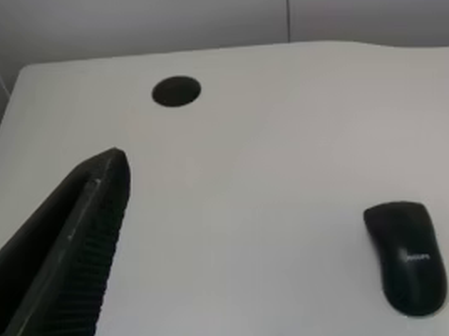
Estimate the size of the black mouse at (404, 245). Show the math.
True size ≈ 10.3 cm
Edge pixels: (393, 202), (424, 315)
Size in the image = √((424 - 393)² + (315 - 202)²) = 117 px
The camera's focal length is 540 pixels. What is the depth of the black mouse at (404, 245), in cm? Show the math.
Distance from the camera = focal length · true size / size in the image = 540 · 10.3 / 117 = 47.5 cm
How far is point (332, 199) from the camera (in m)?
0.536
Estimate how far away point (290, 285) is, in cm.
47.3
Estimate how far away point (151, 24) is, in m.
0.709
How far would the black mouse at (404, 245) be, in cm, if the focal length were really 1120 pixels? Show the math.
Distance from the camera = focal length · true size / size in the image = 1120 · 10.3 / 117 = 98.6 cm
